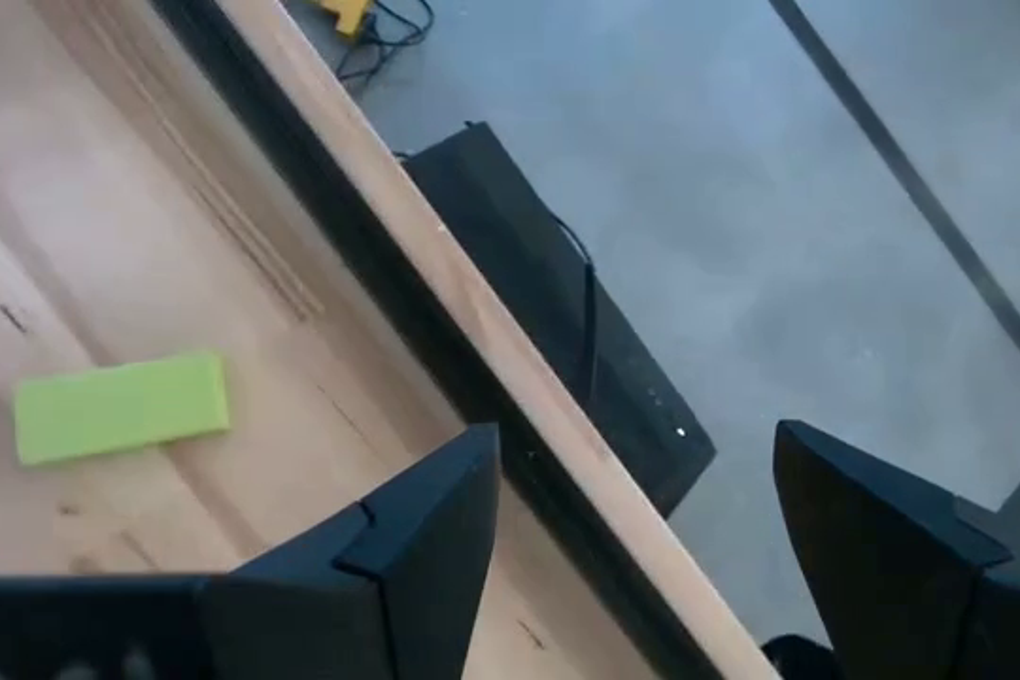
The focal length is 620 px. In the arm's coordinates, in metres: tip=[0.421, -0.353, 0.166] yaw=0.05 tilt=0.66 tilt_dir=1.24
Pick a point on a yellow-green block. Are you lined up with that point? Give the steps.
Yellow-green block: at (135, 405)
Where the gripper would land if lowered vertically: (503, 474)
Offset right in the image ≈ -0.135 m
Offset up in the image ≈ 0.021 m
Image right, in the arm's axes = (cos(yaw), sin(yaw)) = (cos(0.05), sin(0.05)) = (0.999, 0.050)
Image up, in the arm's axes = (-sin(yaw), cos(yaw)) = (-0.050, 0.999)
Move = offset right · image right + offset up · image up = -0.135 · (0.999, 0.050) + 0.021 · (-0.050, 0.999) = (-0.136, 0.014) m
Target = tip + move = (0.421, -0.353) + (-0.136, 0.014) = (0.285, -0.339) m
Length of the move = √((-0.136)² + 0.014²) = 0.137 m
Lined up (within 0.02 m)? 0.137 ≥ 0.02, so no
